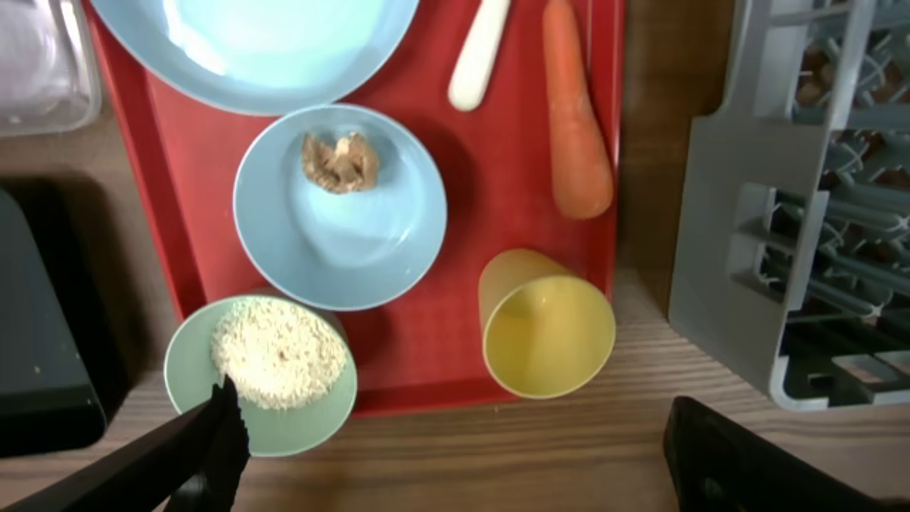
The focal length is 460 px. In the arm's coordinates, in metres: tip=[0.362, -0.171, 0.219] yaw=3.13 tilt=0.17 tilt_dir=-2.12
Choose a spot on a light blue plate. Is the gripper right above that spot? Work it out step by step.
Light blue plate: pixel (343, 249)
Spot straight below the gripper: (426, 211)
Gap right in the picture ≈ -0.056 m
Gap up in the picture ≈ -0.028 m
Picture right, in the arm's axes = (cos(yaw), sin(yaw)) = (cos(3.13), sin(3.13)) = (-1.000, 0.012)
Picture up, in the arm's axes = (-sin(yaw), cos(yaw)) = (-0.012, -1.000)
Move = gap right × picture right + gap up × picture up = -0.056 × (-1.000, 0.012) + (-0.028) × (-0.012, -1.000) = (0.056, 0.027) m
Target = tip + move = (0.362, -0.171) + (0.056, 0.027) = (0.418, -0.144) m
Length of the move = √(0.056² + 0.027²) = 0.062 m
Lined up (within 0.02 m)? 0.062 ≥ 0.02, so no
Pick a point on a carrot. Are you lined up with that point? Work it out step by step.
Carrot: pixel (583, 172)
Spot straight below the gripper: (426, 211)
Gap right in the picture ≈ 0.095 m
Gap up in the picture ≈ 0.026 m
Picture right, in the arm's axes = (cos(yaw), sin(yaw)) = (cos(3.13), sin(3.13)) = (-1.000, 0.012)
Picture up, in the arm's axes = (-sin(yaw), cos(yaw)) = (-0.012, -1.000)
Move = gap right × picture right + gap up × picture up = 0.095 × (-1.000, 0.012) + 0.026 × (-0.012, -1.000) = (-0.095, -0.025) m
Target = tip + move = (0.362, -0.171) + (-0.095, -0.025) = (0.267, -0.196) m
Length of the move = √((-0.095)² + (-0.025)²) = 0.098 m
Lined up (within 0.02 m)? 0.098 ≥ 0.02, so no
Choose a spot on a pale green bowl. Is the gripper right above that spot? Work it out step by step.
Pale green bowl: pixel (289, 431)
Spot straight below the gripper: (426, 211)
Gap right in the picture ≈ -0.097 m
Gap up in the picture ≈ -0.149 m
Picture right, in the arm's axes = (cos(yaw), sin(yaw)) = (cos(3.13), sin(3.13)) = (-1.000, 0.012)
Picture up, in the arm's axes = (-sin(yaw), cos(yaw)) = (-0.012, -1.000)
Move = gap right × picture right + gap up × picture up = -0.097 × (-1.000, 0.012) + (-0.149) × (-0.012, -1.000) = (0.099, 0.148) m
Target = tip + move = (0.362, -0.171) + (0.099, 0.148) = (0.461, -0.023) m
Length of the move = √(0.099² + 0.148²) = 0.178 m
Lined up (within 0.02 m)? 0.178 ≥ 0.02, so no
